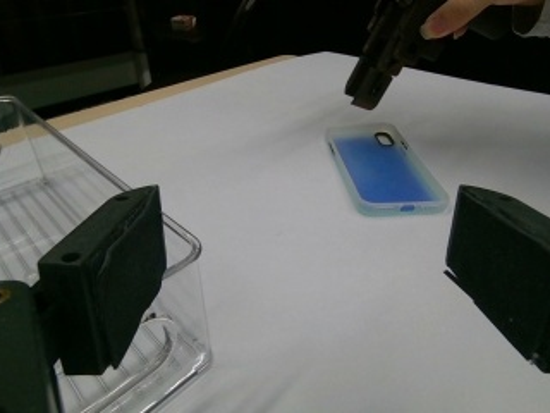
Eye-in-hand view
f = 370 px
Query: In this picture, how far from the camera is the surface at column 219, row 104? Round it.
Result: I'd estimate 48 centimeters.
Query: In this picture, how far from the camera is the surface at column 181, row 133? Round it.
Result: I'd estimate 40 centimeters.
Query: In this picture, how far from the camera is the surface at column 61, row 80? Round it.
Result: I'd estimate 154 centimeters.
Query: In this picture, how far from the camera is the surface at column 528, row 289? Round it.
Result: I'd estimate 7 centimeters.
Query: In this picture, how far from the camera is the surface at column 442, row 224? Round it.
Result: I'd estimate 28 centimeters.
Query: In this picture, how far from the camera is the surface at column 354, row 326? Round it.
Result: I'd estimate 20 centimeters.
